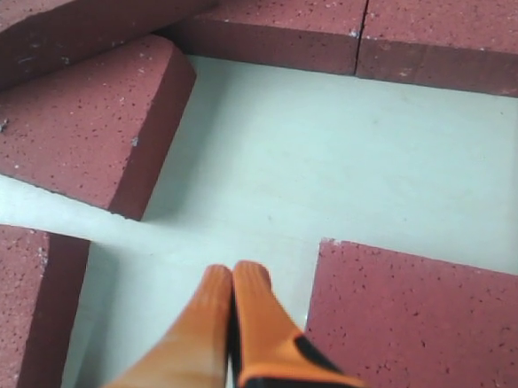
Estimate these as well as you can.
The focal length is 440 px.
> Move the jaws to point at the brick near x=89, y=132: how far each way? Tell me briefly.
Move 0.092 m left and 0.002 m up.
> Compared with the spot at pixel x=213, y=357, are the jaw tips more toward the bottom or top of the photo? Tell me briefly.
The jaw tips are closer to the top edge than the spot at pixel x=213, y=357.
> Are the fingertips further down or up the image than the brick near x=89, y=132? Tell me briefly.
The fingertips are further down in the image.
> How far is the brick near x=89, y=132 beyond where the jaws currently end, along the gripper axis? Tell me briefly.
0.173 m from the fingertips.
